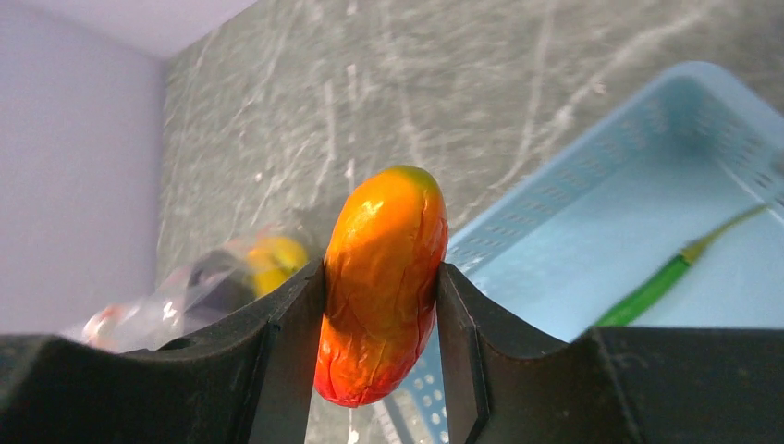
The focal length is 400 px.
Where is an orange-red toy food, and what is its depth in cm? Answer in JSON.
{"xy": [387, 244], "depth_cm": 12.8}
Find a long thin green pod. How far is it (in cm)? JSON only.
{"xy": [632, 305], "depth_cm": 27.1}
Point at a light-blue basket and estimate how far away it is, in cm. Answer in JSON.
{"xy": [676, 162], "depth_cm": 26.8}
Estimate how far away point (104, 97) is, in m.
0.718
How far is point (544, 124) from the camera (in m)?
0.327
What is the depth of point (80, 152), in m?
0.684
